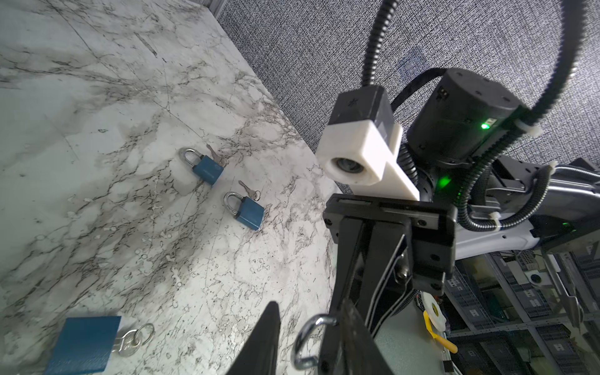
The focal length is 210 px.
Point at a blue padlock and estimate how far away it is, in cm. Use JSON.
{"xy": [248, 214], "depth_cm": 34.3}
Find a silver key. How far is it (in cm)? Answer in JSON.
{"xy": [253, 193], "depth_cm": 39.2}
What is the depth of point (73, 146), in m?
0.228
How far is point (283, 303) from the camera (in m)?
0.332
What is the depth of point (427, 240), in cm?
15.4
